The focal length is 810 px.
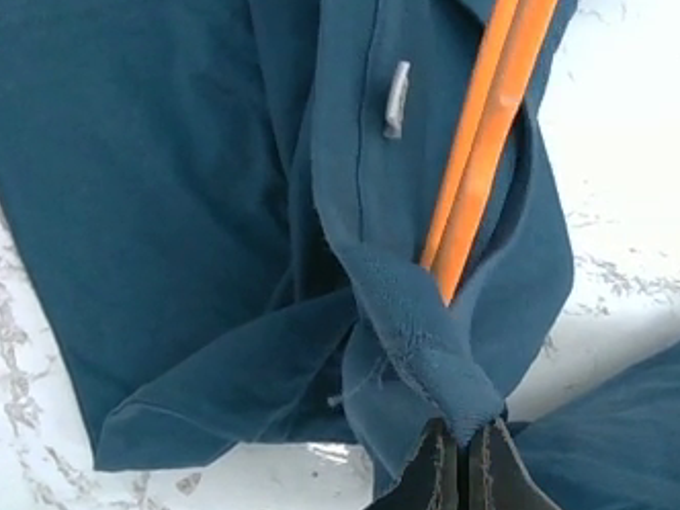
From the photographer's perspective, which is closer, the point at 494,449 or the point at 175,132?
the point at 494,449

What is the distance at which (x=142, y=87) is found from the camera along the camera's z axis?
336 millimetres

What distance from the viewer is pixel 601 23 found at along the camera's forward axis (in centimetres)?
33.1

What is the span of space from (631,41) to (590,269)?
97 millimetres

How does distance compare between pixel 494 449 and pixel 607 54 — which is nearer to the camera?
pixel 494 449

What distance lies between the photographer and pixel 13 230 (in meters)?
0.34

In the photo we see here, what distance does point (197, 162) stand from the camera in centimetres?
33.4

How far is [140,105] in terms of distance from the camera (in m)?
0.34

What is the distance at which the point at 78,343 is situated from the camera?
0.34 meters

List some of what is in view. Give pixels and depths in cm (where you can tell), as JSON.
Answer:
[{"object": "t-shirt", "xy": [179, 189], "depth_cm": 33.4}, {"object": "hanger", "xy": [515, 68]}]

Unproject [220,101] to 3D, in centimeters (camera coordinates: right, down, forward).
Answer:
(-4.5, -5.9, 33.3)

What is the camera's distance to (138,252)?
1.098ft

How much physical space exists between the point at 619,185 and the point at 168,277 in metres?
0.19

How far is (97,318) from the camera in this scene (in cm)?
33.5

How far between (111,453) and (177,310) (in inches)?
2.39

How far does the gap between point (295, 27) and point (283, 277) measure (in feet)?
0.31

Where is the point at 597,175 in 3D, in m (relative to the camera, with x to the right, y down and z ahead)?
(0.108, -0.034, 0.330)
